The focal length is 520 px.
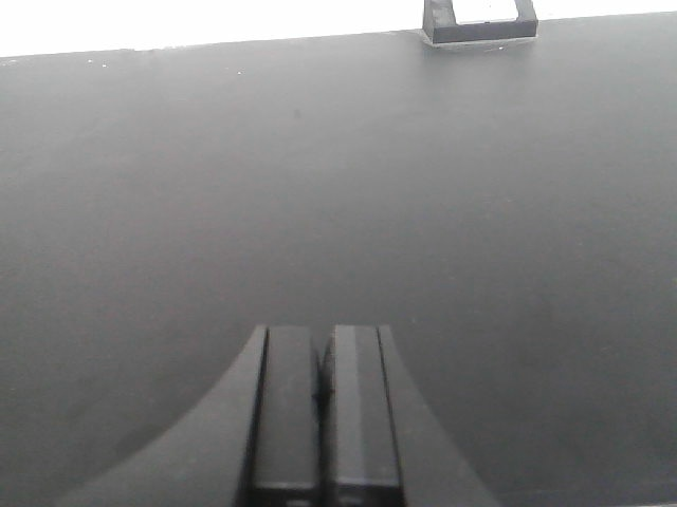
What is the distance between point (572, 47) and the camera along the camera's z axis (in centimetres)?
72.7

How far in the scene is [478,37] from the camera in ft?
2.53

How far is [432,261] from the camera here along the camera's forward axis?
34.7 cm

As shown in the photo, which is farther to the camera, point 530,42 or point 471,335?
point 530,42

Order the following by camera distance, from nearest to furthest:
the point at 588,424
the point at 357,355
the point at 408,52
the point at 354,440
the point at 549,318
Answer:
the point at 354,440
the point at 357,355
the point at 588,424
the point at 549,318
the point at 408,52

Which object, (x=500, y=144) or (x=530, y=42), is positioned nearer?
(x=500, y=144)

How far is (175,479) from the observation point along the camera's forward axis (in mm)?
70

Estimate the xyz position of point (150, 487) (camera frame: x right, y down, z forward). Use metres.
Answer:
(-0.023, 0.033, 0.068)

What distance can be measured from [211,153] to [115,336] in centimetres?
24.4

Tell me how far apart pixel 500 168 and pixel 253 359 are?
1.271 ft

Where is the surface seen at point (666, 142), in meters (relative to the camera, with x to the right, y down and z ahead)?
(0.304, -0.079, 0.469)

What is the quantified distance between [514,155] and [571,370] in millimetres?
242

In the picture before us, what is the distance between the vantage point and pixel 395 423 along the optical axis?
0.277ft

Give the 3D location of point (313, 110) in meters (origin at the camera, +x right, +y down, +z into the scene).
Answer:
(-0.014, -0.134, 0.581)

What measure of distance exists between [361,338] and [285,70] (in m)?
0.65

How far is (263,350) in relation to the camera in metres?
0.10

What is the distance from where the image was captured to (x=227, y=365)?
0.29 metres

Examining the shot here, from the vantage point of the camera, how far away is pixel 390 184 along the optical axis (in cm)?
43.6

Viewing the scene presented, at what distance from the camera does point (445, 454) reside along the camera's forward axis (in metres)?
0.08

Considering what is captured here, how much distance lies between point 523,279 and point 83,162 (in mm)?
411

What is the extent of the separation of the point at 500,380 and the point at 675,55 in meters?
0.62

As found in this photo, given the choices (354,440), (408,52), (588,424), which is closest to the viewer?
(354,440)
